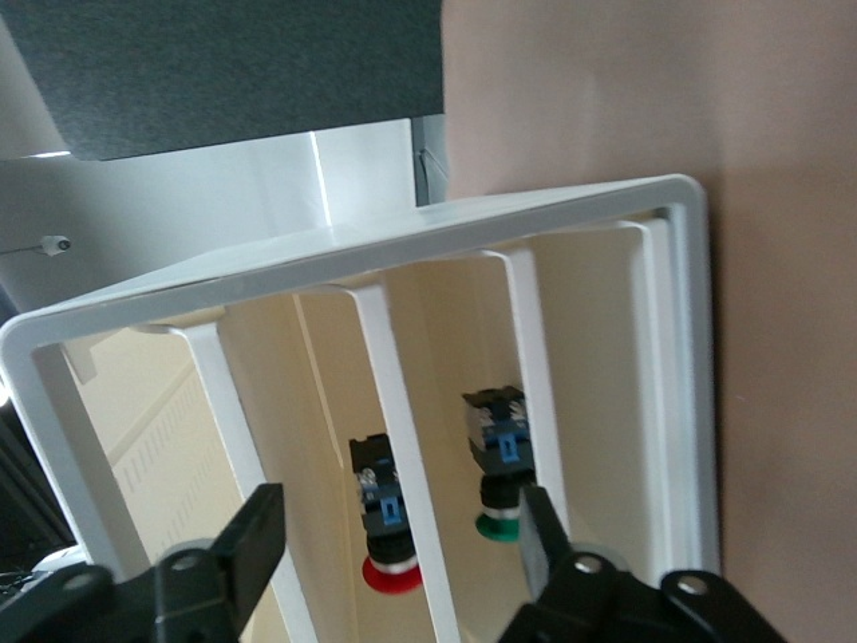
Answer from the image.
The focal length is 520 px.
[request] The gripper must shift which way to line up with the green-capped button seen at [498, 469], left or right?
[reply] Right
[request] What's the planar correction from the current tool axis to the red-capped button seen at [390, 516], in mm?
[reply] Left by 12mm, down by 46mm
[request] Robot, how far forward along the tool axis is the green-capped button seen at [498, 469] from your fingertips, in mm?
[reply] 108mm
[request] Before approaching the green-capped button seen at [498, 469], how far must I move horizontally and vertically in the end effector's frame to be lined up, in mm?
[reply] Right by 45mm, down by 22mm
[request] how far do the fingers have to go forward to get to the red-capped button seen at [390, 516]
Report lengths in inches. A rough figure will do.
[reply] 4in
